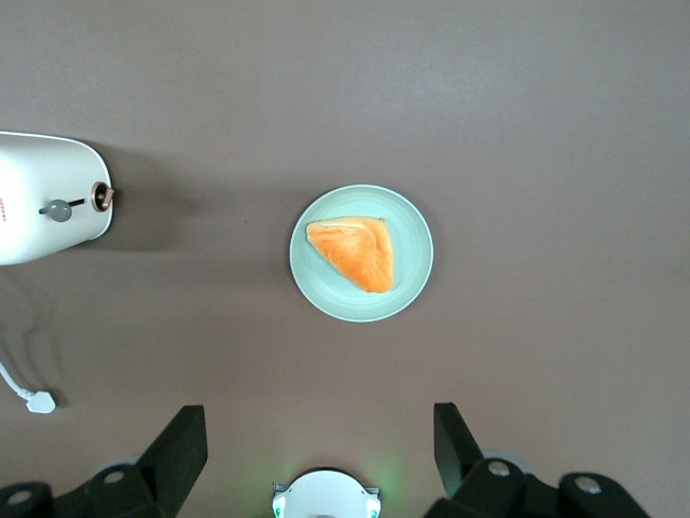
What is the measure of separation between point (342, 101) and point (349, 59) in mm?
51

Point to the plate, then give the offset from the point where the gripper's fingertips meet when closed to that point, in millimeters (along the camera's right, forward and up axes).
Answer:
(415, 227), offset (101, 420, 99)

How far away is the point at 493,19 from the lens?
20.19 inches

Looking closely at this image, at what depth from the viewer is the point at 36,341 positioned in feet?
2.098

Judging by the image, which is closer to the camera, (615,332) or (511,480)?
(511,480)

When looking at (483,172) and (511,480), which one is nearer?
(511,480)

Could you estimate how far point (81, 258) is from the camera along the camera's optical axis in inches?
23.64

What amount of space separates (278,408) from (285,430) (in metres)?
0.043

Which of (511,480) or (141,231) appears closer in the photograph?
(511,480)

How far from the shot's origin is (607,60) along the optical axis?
0.527 metres

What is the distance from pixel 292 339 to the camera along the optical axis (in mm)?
638

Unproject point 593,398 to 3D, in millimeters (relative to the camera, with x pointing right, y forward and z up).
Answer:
(399, 674, -227)

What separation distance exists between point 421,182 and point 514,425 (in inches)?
17.22

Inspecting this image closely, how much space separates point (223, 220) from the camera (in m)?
0.584

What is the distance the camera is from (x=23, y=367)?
653 mm

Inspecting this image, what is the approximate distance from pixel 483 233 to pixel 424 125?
17.3cm

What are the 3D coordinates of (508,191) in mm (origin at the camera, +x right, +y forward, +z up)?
(220, 575, 95)

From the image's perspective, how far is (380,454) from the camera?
2.305 feet

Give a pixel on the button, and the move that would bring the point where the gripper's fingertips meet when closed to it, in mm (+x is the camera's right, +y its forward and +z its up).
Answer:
(105, 195), offset (-307, 379, 136)
